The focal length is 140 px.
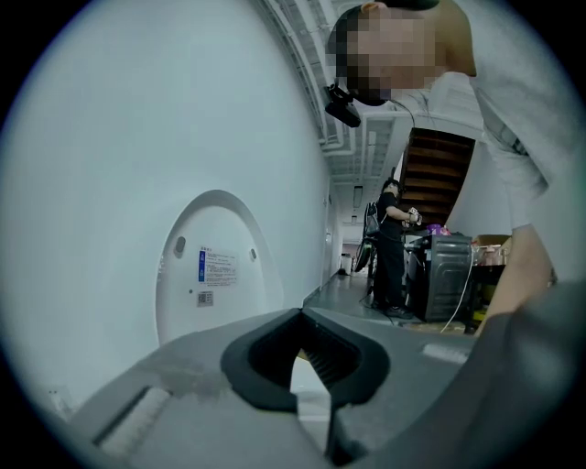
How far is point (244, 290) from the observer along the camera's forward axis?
428mm

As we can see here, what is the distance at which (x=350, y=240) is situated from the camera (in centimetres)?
443.1

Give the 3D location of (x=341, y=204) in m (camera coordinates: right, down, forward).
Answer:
(1.409, -0.995, 4.084)

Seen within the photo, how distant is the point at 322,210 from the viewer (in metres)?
2.19

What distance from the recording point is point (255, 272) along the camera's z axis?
1.627 feet

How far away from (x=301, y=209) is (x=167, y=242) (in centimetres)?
109.4

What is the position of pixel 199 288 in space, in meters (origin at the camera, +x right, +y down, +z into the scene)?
(-0.238, 0.126, 0.288)

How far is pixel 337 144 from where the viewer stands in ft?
6.05

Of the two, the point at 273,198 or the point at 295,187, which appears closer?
the point at 273,198

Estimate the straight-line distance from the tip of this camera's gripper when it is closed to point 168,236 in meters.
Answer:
0.27

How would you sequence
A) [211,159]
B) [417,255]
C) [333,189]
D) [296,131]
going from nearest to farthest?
1. [211,159]
2. [296,131]
3. [417,255]
4. [333,189]

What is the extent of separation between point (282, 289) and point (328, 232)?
232.8 cm

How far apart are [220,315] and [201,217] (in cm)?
27.4

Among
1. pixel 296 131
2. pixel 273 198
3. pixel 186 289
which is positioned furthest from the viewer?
pixel 296 131

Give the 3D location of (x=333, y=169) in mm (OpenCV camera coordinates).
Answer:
(816, -1461, 2782)

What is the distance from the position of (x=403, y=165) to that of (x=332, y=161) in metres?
1.31

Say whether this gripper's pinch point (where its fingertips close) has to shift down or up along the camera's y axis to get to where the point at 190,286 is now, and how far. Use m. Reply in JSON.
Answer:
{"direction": "down", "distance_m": 0.062}

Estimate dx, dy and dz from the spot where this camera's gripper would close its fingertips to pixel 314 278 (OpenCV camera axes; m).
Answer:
(0.232, 0.486, 1.657)

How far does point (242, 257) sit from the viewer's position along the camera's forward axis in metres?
0.45

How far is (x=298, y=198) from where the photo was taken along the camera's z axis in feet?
3.80

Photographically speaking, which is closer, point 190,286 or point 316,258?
point 190,286

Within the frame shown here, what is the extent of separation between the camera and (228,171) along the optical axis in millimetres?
457

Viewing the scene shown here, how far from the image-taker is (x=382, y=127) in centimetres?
162.2

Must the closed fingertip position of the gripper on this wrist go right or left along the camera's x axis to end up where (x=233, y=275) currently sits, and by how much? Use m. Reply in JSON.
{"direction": "left", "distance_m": 0.204}

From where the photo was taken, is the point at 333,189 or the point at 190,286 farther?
the point at 333,189

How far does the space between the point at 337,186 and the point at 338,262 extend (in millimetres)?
2477

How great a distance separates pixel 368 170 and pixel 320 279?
233.5 cm
